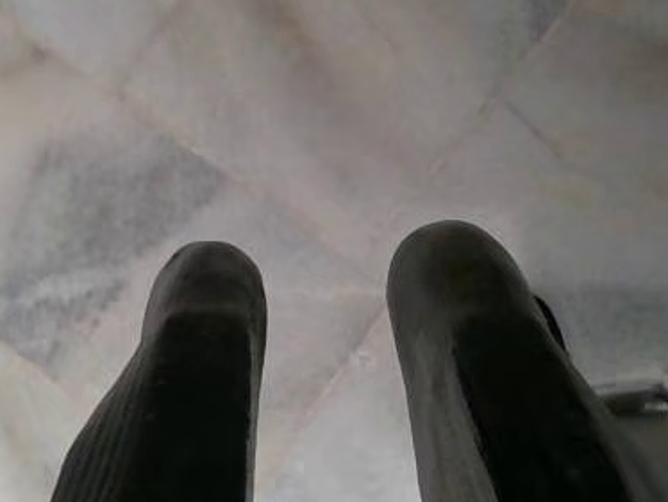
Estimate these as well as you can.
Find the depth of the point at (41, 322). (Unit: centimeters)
66cm
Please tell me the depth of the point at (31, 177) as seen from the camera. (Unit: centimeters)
66cm
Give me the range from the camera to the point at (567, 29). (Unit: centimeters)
64cm
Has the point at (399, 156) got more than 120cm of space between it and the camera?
nope
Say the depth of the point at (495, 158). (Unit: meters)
0.64m
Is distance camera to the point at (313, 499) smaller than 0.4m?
nope
